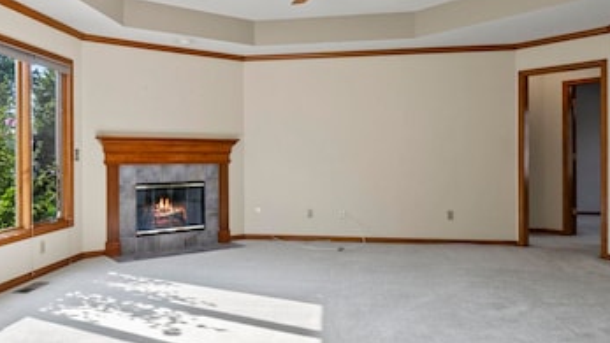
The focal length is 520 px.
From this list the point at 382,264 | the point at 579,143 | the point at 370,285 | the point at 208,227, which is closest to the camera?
the point at 370,285

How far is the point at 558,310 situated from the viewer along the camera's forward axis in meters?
3.92

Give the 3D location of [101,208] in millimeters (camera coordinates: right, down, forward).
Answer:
(-2209, 398, 5420)

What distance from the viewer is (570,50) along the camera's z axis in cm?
599

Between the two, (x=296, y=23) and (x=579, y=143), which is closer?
(x=296, y=23)

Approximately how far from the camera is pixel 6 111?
164 inches

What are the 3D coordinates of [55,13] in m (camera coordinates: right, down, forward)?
(-2.26, -1.43, 4.41)

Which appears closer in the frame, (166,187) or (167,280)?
(167,280)

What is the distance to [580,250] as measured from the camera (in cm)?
635

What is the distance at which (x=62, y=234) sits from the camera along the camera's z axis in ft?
16.1

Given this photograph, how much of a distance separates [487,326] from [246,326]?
1.54 metres

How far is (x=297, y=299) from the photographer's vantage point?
13.2 feet

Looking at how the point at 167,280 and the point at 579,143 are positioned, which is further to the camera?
the point at 579,143

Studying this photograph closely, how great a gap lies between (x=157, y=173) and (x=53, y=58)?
172 cm

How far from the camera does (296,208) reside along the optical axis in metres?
6.73

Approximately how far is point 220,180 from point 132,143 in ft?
4.22

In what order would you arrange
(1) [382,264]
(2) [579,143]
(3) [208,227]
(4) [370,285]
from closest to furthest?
(4) [370,285]
(1) [382,264]
(3) [208,227]
(2) [579,143]

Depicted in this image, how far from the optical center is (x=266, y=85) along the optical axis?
21.9 feet

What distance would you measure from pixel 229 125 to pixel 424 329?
3.90m

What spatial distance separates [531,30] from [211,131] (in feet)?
12.2

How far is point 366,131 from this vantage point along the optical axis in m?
6.63

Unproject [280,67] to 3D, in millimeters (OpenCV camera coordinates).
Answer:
(-337, -1341, 6647)

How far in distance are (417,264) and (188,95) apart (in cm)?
319
